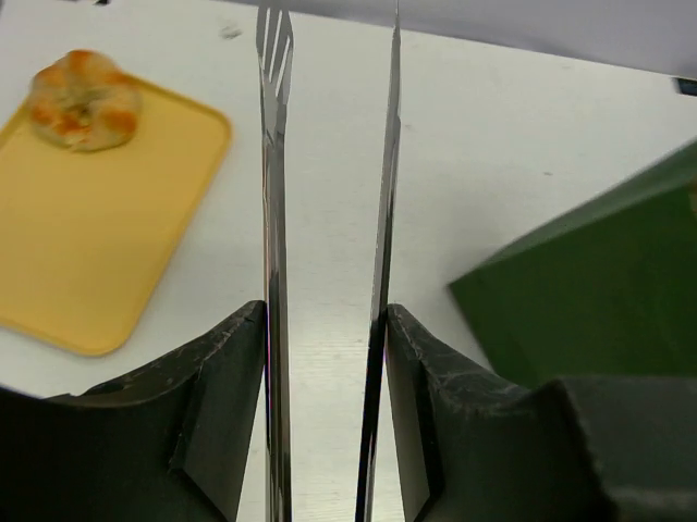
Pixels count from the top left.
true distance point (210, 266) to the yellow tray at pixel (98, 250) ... 11.5 cm
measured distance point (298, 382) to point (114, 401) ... 39.4 cm
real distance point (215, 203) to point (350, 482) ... 33.0 cm
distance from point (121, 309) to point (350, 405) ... 25.4 cm
